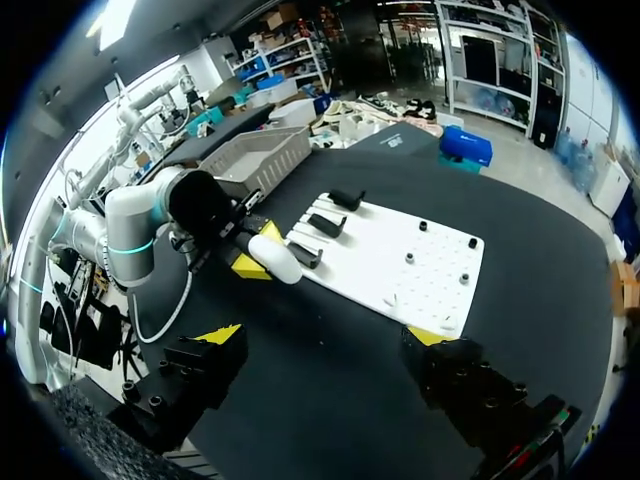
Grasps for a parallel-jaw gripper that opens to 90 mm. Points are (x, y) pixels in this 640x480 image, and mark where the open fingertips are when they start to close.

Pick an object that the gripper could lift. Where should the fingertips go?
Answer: [[322, 240], [335, 221]]

